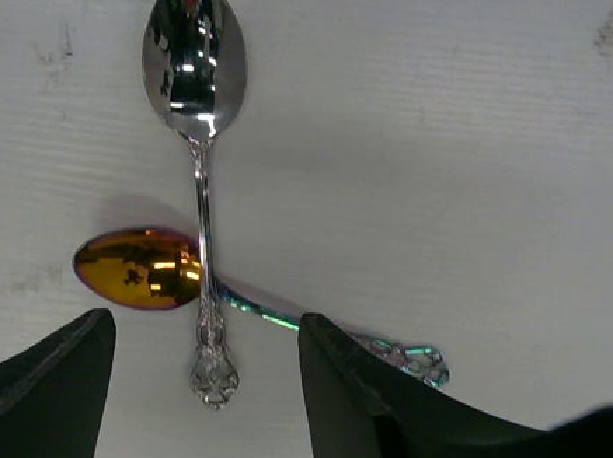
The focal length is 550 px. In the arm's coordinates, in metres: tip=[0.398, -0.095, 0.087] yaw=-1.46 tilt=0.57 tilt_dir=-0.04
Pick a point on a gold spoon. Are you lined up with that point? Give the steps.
Gold spoon: at (140, 266)
Spot straight below the gripper: (197, 258)
Gap right in the picture: about -0.020 m
Gap up in the picture: about -0.001 m
Picture right, in the arm's axes = (cos(yaw), sin(yaw)) = (cos(-1.46), sin(-1.46)) = (0.111, -0.994)
Picture up, in the arm's axes = (-sin(yaw), cos(yaw)) = (0.994, 0.111)
Move = gap right * picture right + gap up * picture up = -0.020 * (0.111, -0.994) + (-0.001) * (0.994, 0.111) = (-0.003, 0.020) m
Target = tip + move = (0.398, -0.095) + (-0.003, 0.020) = (0.395, -0.075) m
Distance to move = sqrt((-0.003)^2 + 0.020^2) = 0.02022 m
Lined up (within 0.02 m)? 0.02022 >= 0.02, so no
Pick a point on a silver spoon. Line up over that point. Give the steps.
Silver spoon: at (201, 182)
Spot straight below the gripper: (197, 258)
Gap right in the picture: about 0.002 m
Gap up in the picture: about 0.027 m
Picture right, in the arm's axes = (cos(yaw), sin(yaw)) = (cos(-1.46), sin(-1.46)) = (0.111, -0.994)
Picture up, in the arm's axes = (-sin(yaw), cos(yaw)) = (0.994, 0.111)
Move = gap right * picture right + gap up * picture up = 0.002 * (0.111, -0.994) + 0.027 * (0.994, 0.111) = (0.027, 0.001) m
Target = tip + move = (0.398, -0.095) + (0.027, 0.001) = (0.425, -0.094) m
Distance to move = sqrt(0.027^2 + 0.001^2) = 0.027 m
Already lined up (within 0.02 m)? 0.027 >= 0.02, so no
